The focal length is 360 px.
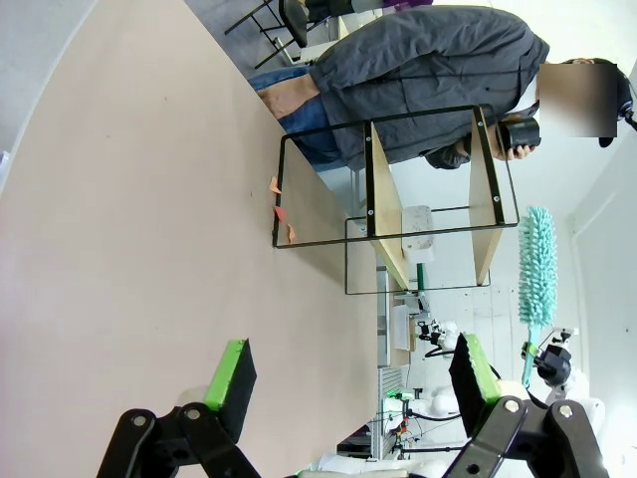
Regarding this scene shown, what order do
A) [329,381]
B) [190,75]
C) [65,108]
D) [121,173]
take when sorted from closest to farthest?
1. [65,108]
2. [121,173]
3. [190,75]
4. [329,381]

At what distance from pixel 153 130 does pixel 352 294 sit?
2.375ft

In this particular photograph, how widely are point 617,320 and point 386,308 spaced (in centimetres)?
213.8

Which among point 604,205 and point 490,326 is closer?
point 604,205

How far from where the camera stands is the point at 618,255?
2261mm

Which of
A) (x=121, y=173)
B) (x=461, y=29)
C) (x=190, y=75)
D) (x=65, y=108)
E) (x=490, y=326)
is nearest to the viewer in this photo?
(x=65, y=108)

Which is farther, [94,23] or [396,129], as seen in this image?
[396,129]

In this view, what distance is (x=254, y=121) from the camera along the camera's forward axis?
0.524 metres

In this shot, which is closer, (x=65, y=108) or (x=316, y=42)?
(x=65, y=108)

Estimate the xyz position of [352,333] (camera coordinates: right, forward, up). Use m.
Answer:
(0.091, 0.930, -0.234)

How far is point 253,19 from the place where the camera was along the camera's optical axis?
6.726ft

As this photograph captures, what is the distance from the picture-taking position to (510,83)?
67.2 cm

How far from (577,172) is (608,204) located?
0.409m

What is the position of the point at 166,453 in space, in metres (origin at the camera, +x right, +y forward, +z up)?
(-0.047, 0.092, -0.065)

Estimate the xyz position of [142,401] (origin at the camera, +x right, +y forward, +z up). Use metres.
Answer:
(-0.156, 0.272, -0.140)

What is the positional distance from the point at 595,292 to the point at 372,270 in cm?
281.4

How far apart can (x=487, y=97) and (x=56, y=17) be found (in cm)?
79.8

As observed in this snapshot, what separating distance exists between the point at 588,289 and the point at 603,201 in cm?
88.5

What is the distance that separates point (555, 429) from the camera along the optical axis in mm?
77

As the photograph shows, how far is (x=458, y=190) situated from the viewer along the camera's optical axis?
9.878ft

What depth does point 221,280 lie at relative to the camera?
0.417 m

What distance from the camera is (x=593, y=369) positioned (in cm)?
256.4

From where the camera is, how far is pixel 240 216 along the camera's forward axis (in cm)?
47.0
